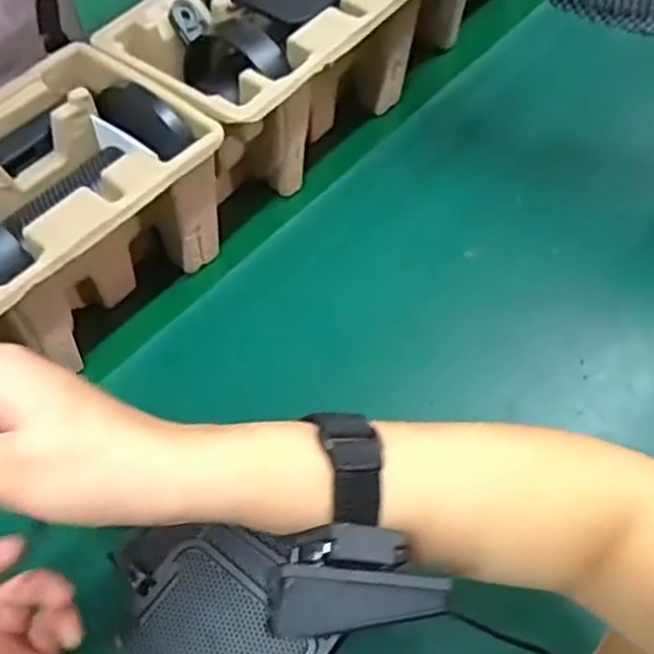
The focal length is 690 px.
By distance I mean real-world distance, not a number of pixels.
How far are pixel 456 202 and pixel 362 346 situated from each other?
15.9 cm

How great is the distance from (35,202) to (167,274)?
104 mm

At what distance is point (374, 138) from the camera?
2.078 feet

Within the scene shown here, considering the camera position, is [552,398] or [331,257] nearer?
[552,398]

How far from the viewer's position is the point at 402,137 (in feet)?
2.074

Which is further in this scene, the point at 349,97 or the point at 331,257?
the point at 349,97

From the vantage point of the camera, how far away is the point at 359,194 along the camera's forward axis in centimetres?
57.2

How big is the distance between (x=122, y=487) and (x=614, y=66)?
23.89 inches

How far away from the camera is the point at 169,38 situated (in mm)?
548

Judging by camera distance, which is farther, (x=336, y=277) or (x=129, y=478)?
(x=336, y=277)

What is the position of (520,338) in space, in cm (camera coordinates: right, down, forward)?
(13.5, 1.3, 49.6)

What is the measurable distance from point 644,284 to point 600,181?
0.357 feet

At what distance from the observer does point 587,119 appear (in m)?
0.639

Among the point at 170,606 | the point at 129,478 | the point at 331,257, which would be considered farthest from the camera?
the point at 331,257

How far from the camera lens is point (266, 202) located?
59.7 cm

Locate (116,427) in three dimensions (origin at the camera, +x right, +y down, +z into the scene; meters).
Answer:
(-0.078, 0.038, 0.248)

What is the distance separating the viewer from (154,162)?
0.446 metres

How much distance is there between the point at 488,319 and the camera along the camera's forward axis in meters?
0.502

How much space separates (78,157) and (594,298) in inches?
14.71

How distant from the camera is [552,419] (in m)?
0.461

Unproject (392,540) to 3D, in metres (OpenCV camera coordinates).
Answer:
(0.026, 0.086, 0.262)

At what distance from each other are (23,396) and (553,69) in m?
0.584

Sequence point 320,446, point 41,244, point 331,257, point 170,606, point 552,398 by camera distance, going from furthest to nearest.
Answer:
1. point 331,257
2. point 552,398
3. point 41,244
4. point 170,606
5. point 320,446
